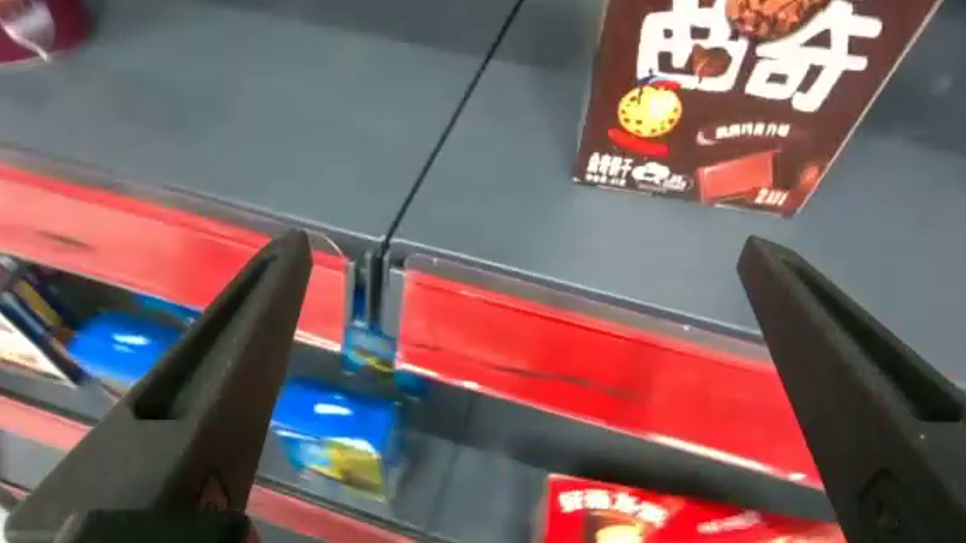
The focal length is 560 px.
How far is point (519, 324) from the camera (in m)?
0.21
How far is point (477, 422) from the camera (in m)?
0.58
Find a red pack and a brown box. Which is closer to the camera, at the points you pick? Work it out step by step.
Red pack: pixel (607, 525), depth ≈ 44.2 cm
Brown box: pixel (752, 48), depth ≈ 18.7 cm
Comparison: 18.7 < 44.2
Answer: brown box
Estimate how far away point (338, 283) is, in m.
0.22
